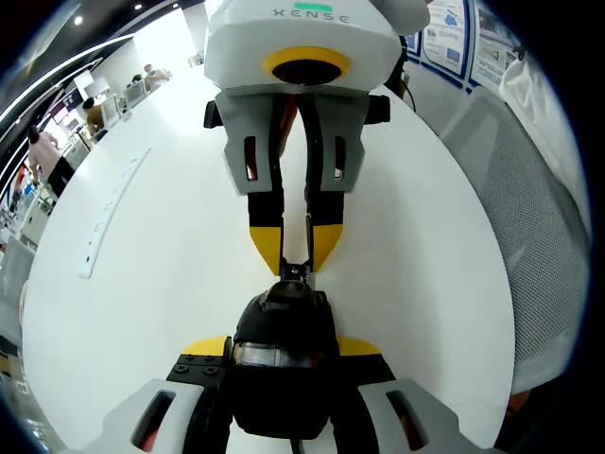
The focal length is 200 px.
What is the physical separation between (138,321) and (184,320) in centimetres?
7.0

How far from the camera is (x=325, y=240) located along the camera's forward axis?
0.450 feet

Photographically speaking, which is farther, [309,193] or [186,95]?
[186,95]

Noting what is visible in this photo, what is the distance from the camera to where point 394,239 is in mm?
172

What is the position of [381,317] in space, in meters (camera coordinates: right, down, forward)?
(0.069, 0.063, 0.142)

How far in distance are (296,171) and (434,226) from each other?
6.55 inches

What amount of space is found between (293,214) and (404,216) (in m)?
0.11

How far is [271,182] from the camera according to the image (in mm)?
117

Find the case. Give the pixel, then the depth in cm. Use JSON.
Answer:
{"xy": [285, 369], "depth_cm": 6.6}

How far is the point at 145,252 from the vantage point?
19.7 centimetres

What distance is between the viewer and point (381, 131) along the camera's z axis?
25.7cm

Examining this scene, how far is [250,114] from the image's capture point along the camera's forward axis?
0.300 feet

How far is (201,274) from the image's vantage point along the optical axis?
176mm

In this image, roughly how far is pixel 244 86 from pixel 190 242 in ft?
0.56

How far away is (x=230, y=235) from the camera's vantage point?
193mm

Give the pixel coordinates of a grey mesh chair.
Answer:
[530,217]

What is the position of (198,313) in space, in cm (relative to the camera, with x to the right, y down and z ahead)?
(-8.7, 6.7, 15.8)

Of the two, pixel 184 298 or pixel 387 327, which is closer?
pixel 387 327

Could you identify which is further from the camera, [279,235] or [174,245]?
[174,245]
